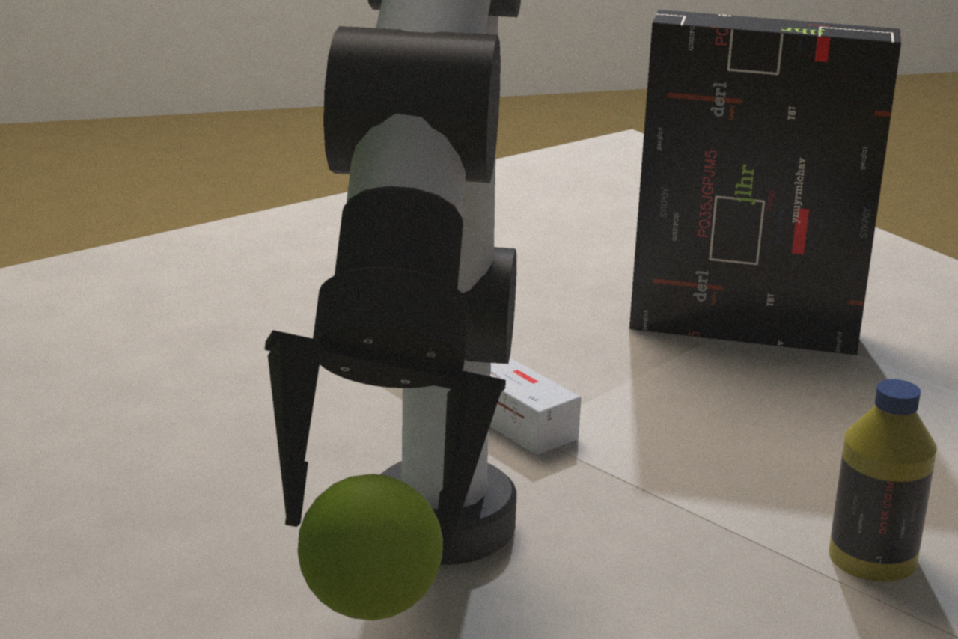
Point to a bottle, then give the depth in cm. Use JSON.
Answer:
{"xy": [883, 487], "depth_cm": 113.6}

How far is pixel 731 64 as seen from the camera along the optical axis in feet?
4.66

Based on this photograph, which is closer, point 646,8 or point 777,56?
point 777,56

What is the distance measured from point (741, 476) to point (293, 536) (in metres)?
0.36

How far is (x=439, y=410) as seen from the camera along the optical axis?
3.741ft

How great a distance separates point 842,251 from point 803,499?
29.4cm

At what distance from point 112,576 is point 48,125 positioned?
331.5 cm

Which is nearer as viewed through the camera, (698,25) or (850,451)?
(850,451)

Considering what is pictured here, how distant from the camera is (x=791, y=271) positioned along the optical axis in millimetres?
1486

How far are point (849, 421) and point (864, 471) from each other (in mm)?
254

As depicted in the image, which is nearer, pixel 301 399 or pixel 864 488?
pixel 301 399

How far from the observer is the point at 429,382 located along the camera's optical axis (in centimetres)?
85.8

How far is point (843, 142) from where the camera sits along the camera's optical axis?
4.683 feet

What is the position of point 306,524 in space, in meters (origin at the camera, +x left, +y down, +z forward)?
(0.084, 0.100, 0.788)

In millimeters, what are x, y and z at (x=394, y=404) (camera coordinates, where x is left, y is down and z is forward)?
(72, 73, 1394)

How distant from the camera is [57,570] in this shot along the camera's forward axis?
1151 mm

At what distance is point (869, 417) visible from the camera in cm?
114.6

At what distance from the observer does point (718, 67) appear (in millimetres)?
1423
